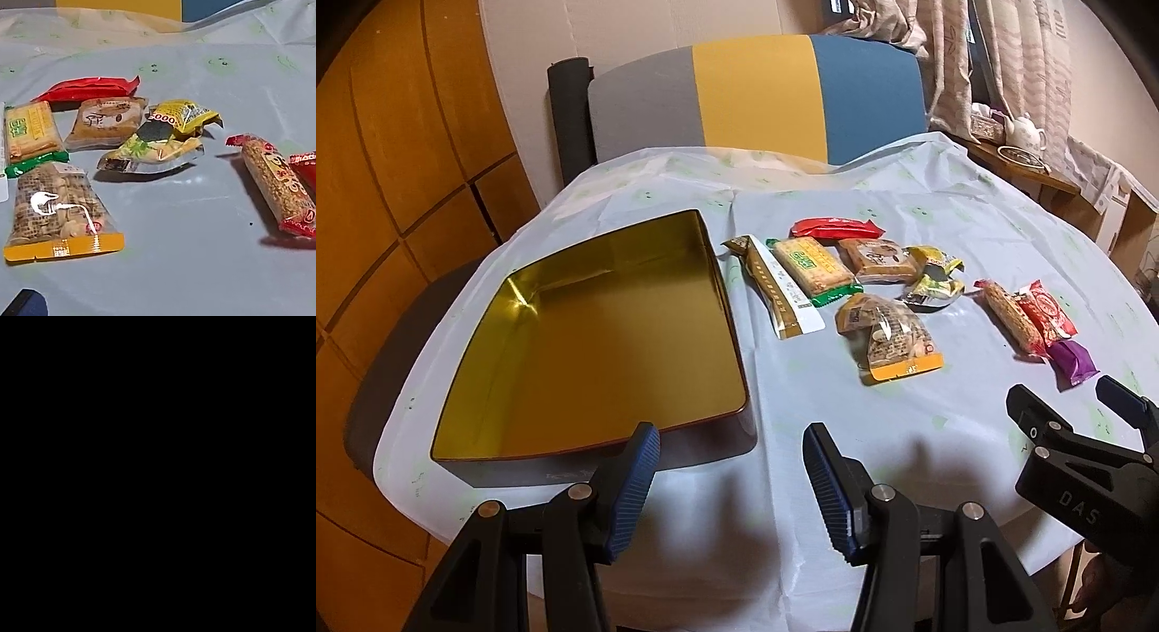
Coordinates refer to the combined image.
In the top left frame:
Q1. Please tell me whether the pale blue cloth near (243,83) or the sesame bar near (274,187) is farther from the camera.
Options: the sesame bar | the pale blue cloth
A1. the pale blue cloth

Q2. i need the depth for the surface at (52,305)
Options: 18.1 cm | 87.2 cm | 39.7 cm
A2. 18.1 cm

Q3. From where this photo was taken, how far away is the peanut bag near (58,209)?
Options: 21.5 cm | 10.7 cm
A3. 21.5 cm

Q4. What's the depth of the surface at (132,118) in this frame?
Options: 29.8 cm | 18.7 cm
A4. 29.8 cm

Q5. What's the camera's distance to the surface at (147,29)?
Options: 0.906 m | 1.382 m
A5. 0.906 m

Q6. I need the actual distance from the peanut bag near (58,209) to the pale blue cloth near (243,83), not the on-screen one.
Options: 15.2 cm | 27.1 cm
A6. 27.1 cm

